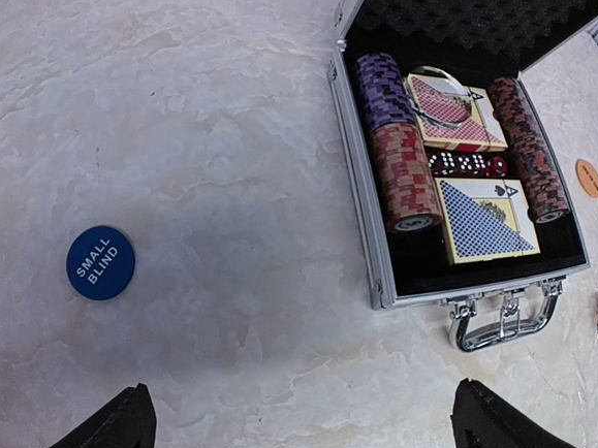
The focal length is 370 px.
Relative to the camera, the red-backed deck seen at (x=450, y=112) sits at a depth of 26.9 centimetres.
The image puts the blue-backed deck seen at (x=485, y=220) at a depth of 24.5 centimetres.
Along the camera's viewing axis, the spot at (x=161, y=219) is 23.1 centimetres out.
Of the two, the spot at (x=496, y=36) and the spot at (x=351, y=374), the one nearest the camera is the spot at (x=351, y=374).
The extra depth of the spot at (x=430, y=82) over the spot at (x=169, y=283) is 6.1 centimetres.
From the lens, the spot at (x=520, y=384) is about 23.1 centimetres away.
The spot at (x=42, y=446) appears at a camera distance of 16.1 centimetres.
